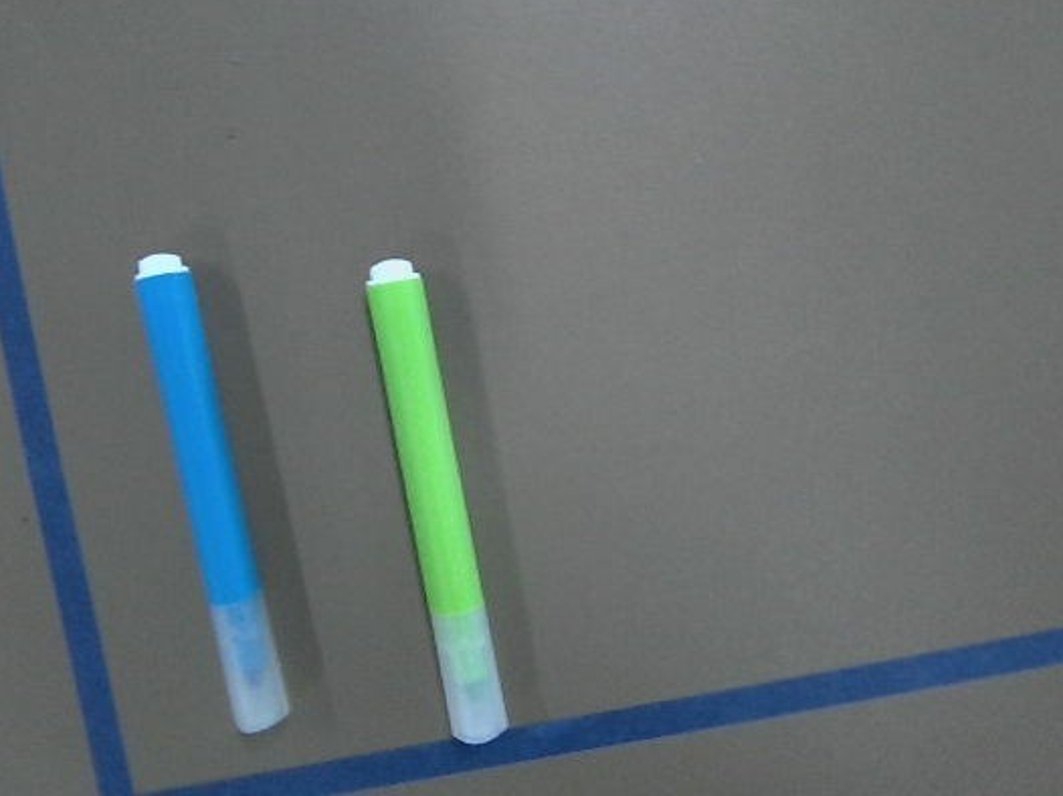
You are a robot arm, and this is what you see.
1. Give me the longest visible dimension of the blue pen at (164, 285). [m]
0.134 m
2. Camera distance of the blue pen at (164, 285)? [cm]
25.6 cm
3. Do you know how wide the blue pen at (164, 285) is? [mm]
14 mm
